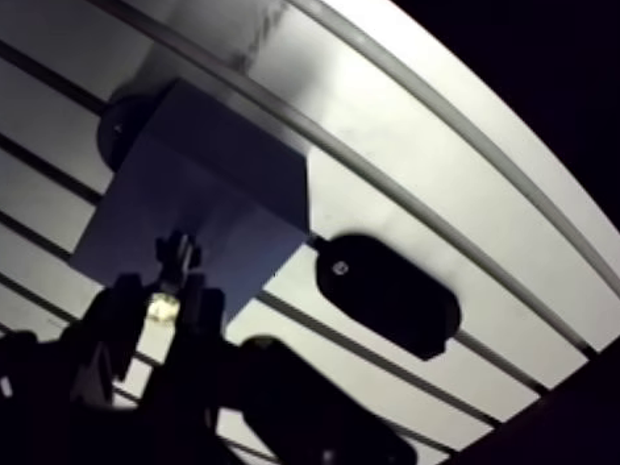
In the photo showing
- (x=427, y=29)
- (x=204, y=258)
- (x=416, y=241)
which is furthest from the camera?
(x=416, y=241)

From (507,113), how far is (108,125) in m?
0.199

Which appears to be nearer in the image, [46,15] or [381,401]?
[46,15]

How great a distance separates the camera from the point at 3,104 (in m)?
0.227

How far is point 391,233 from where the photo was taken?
0.277 meters

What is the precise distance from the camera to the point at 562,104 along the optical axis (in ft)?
0.775

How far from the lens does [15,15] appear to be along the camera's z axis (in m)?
0.201

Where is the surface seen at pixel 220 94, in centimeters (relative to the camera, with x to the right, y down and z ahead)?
(-4.2, -6.6, 23.1)

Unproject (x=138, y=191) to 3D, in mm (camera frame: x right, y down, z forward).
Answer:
(-63, -15, 180)

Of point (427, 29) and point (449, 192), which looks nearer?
point (427, 29)

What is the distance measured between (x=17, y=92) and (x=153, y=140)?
0.117 m

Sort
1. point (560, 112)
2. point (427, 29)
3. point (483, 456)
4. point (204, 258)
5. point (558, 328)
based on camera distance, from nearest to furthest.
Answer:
point (204, 258) → point (427, 29) → point (560, 112) → point (558, 328) → point (483, 456)

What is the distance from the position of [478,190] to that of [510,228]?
0.113 feet

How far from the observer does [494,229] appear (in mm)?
276

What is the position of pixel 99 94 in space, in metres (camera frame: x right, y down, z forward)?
(-0.103, -0.069, 0.228)

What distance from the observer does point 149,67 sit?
8.77 inches

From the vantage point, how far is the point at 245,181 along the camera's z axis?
191mm

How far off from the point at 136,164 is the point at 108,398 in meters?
0.085

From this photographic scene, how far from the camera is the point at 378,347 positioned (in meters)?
0.325

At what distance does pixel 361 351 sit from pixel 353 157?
0.457ft

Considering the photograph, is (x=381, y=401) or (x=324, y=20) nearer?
(x=324, y=20)

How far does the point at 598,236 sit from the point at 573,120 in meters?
0.083

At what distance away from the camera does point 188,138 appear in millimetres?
186
